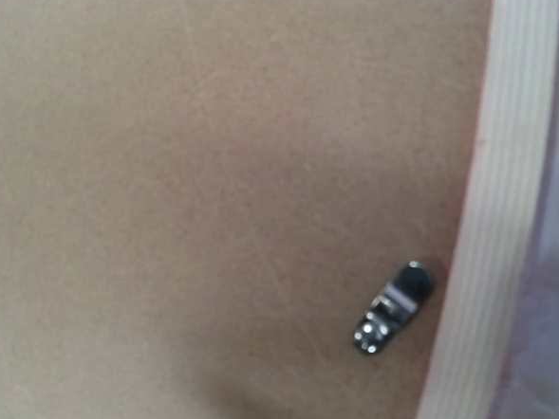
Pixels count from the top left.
Which is nearer to the camera, would you say: the board located at (212, 178) or the rims located at (392, 309)?
=> the rims
Please identify which of point (293, 300) and point (515, 113) is nearest the camera.
=> point (515, 113)
I want to know how far point (512, 73) is from the camera. (in mm)
=> about 90 millimeters
Would you say point (239, 247) or point (506, 332) is farther from the camera?
=> point (239, 247)
How much is the distance from the board located at (212, 178) to the rims located at (392, 309)? (in mm)
=> about 54 millimeters
Looking at this photo, what's the depth of point (231, 241)? (in mm)
=> about 117 millimeters
Please report the distance between the lens and point (428, 289). (in mm)
=> about 98 millimeters
